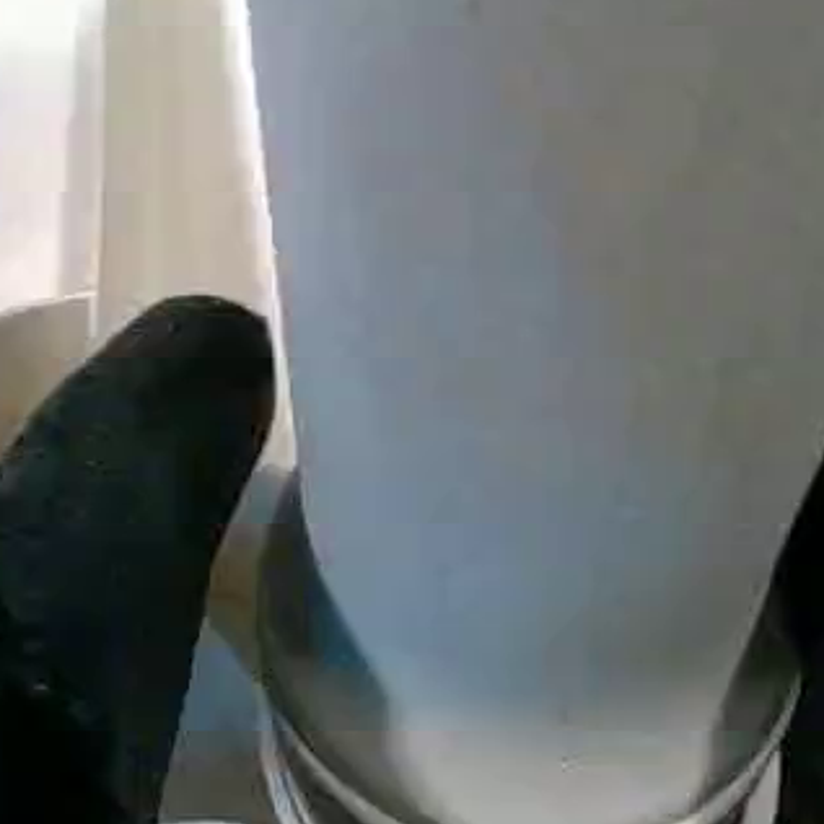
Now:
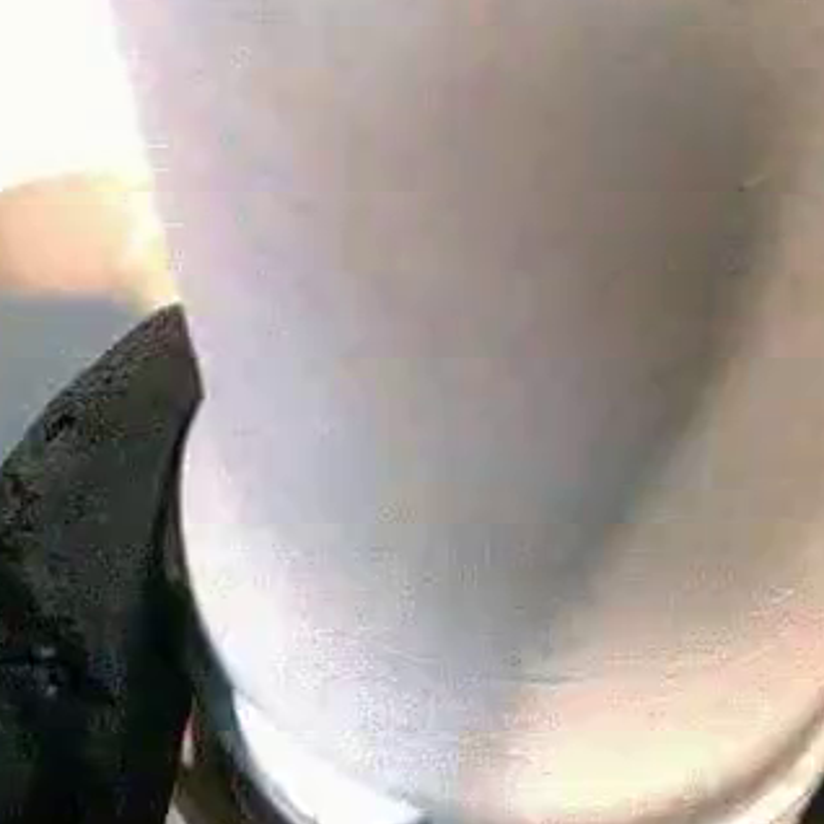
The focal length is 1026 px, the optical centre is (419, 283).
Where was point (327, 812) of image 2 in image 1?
out of view
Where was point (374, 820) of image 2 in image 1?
out of view
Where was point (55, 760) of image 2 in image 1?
on the gripper
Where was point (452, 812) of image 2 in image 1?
out of view
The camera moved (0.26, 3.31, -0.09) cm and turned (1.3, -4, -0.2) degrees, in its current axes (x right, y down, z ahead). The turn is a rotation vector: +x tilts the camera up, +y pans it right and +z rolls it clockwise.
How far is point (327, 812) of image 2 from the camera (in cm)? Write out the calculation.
Match in image 1: out of view, so can't triangulate
Estimated depth: about 7.2 cm
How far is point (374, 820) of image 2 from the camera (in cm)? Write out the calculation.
Match in image 1: out of view, so can't triangulate
Estimated depth: about 7.1 cm
